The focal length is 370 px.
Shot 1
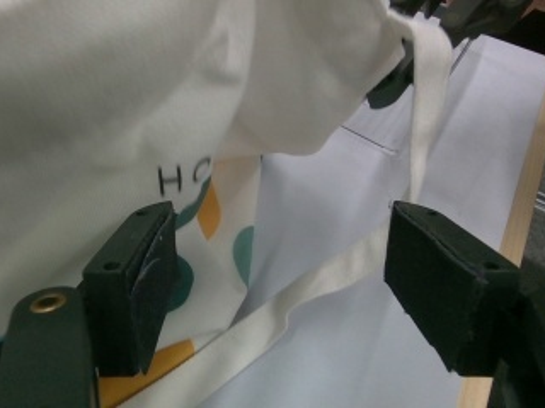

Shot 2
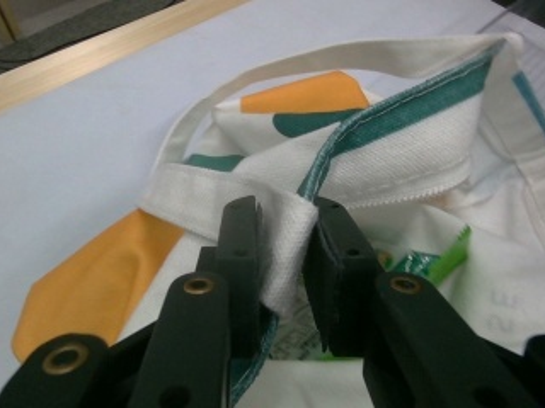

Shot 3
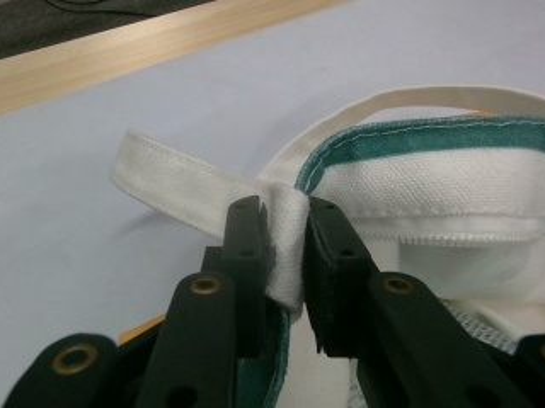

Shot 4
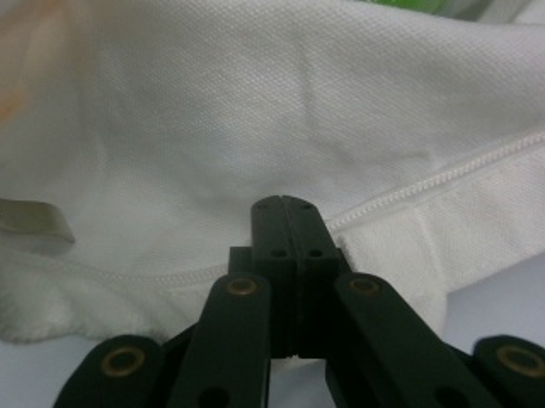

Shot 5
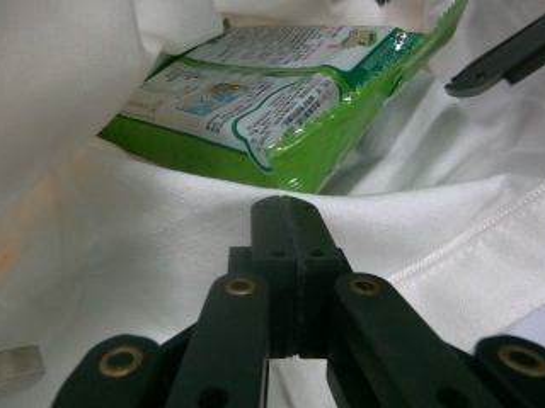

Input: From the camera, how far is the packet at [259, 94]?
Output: 14.6 centimeters
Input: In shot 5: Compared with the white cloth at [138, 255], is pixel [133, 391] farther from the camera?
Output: no
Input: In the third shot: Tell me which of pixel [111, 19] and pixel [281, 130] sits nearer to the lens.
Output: pixel [281, 130]
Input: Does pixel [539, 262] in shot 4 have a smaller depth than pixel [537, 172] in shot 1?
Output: yes
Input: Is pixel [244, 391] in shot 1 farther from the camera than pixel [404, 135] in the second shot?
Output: yes
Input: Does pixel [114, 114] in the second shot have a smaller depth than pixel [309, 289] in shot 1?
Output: no
